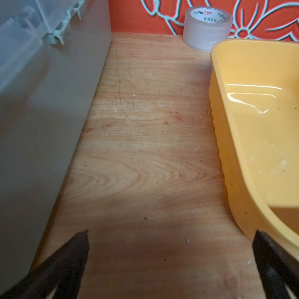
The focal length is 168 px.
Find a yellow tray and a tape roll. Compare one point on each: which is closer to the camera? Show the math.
Yellow tray: pixel (290, 135), depth ≈ 21.8 cm
Tape roll: pixel (207, 28), depth ≈ 31.5 cm
Comparison: 21.8 < 31.5
Closer to the camera: yellow tray
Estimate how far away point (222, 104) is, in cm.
15.6
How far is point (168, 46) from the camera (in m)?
0.348
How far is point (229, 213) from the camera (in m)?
0.159
